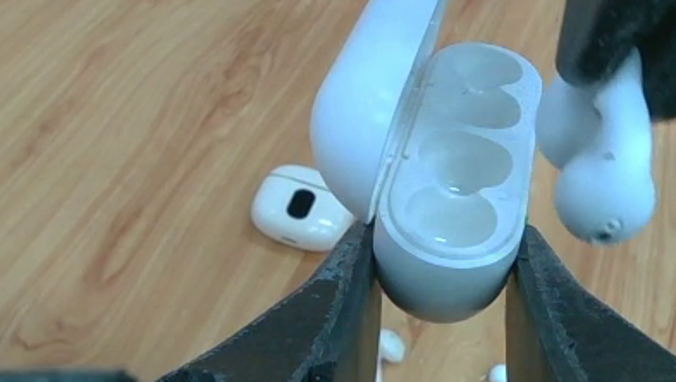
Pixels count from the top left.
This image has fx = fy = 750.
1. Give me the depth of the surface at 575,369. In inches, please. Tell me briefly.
Looks like 3.2 inches.
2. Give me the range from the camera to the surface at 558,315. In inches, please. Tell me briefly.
Roughly 3.8 inches.
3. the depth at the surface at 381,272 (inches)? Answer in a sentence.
That's 4.8 inches.
